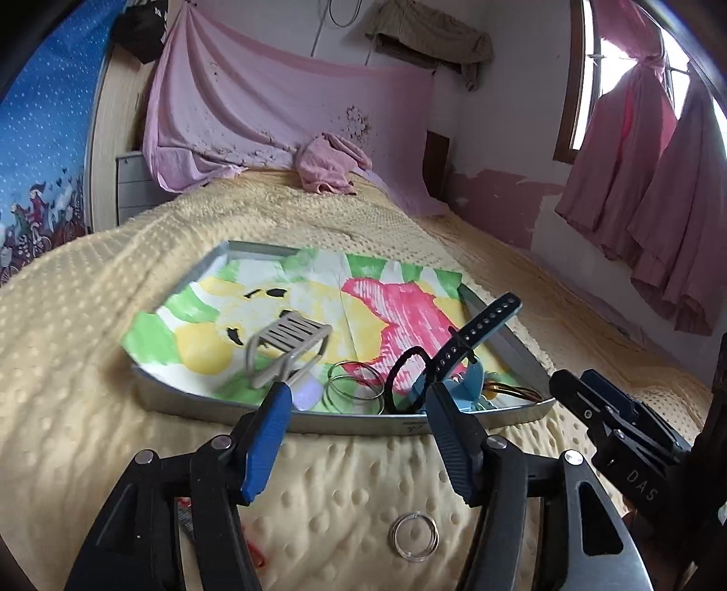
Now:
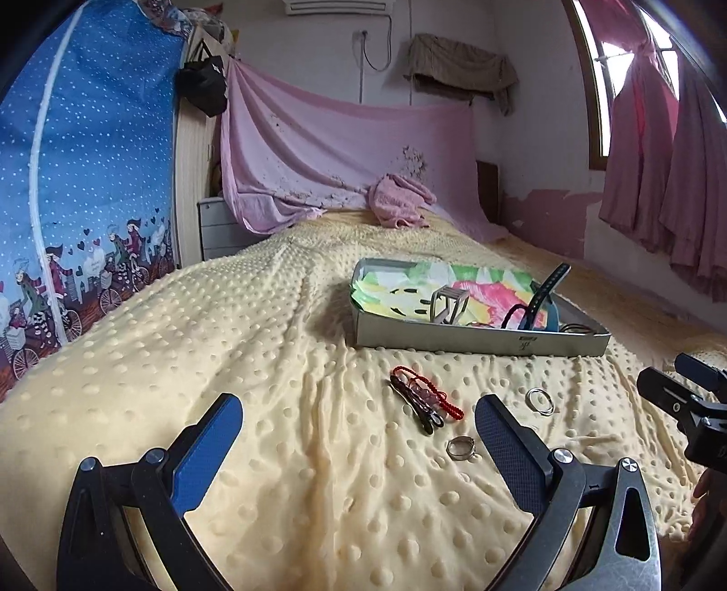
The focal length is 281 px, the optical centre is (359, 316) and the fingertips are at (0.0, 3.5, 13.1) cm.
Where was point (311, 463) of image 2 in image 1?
out of view
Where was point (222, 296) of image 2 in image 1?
[43, 309]
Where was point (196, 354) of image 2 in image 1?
out of view
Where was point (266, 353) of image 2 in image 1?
[41, 419]
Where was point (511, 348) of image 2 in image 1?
[390, 429]
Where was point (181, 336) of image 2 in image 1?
out of view
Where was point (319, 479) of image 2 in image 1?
out of view
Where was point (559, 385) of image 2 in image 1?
[459, 499]
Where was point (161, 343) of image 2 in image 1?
out of view
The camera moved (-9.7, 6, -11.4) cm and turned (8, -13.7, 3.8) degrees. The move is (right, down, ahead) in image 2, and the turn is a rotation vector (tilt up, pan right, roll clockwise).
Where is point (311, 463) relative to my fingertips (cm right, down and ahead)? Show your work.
Same point in image 1: out of view, so can't triangulate
Estimated depth ~ 14.6 cm
Right of the camera ~ -2.8 cm
Down from the camera ~ 8.5 cm
Offset = (right, down, depth) - fingertips = (-2.8, 8.5, 14.6) - (0.0, 3.5, 13.1) = (-2.8, 5.0, 1.5) cm
Is that point where the fingertips would close? no
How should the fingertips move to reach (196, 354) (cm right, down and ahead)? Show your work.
Same point in image 1: out of view, so can't triangulate
Estimated depth ~ 19.0 cm
Right of the camera ~ -12.7 cm
Down from the camera ~ 2.9 cm
Offset = (right, down, depth) - fingertips = (-12.7, 2.9, 19.0) - (0.0, 3.5, 13.1) = (-12.7, -0.6, 5.9) cm
Is that point where the fingertips would close? no
